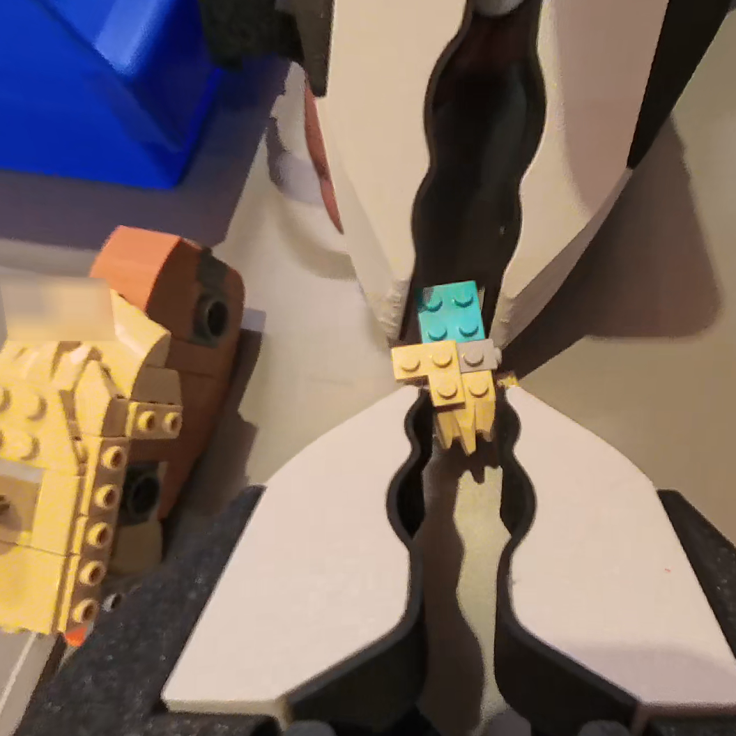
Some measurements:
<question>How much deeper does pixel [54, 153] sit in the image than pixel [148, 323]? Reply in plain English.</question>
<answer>Around 0.076 metres deeper.</answer>
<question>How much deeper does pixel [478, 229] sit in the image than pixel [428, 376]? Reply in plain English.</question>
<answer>Around 0.049 metres deeper.</answer>
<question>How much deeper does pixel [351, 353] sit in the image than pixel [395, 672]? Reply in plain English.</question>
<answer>Around 0.114 metres deeper.</answer>
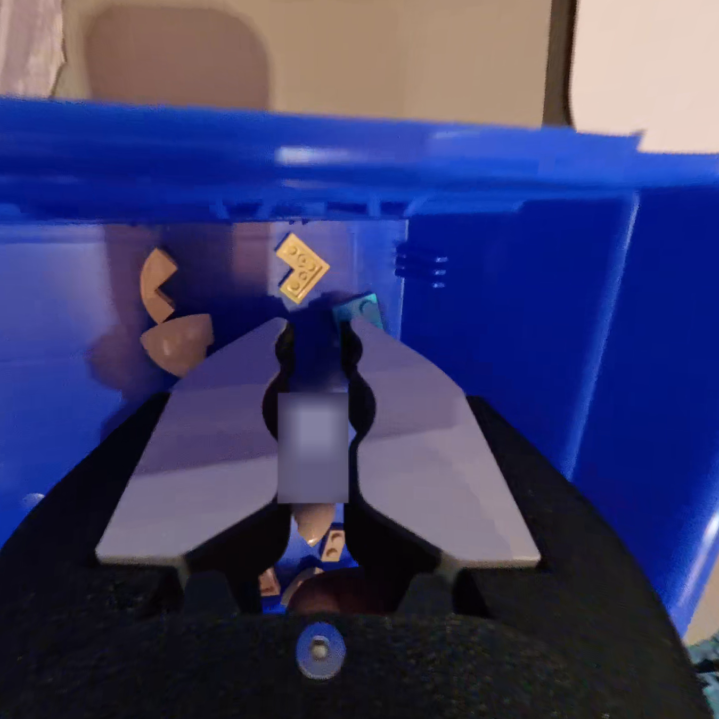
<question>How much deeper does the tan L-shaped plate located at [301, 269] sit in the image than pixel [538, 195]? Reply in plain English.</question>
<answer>Around 0.055 metres deeper.</answer>
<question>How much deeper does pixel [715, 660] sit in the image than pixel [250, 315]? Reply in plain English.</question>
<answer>Around 2.001 metres deeper.</answer>
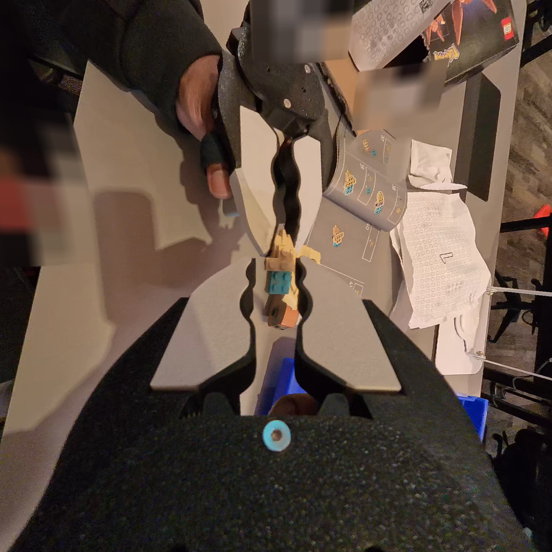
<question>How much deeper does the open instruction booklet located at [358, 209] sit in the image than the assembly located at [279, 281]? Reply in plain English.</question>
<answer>Around 0.169 metres deeper.</answer>
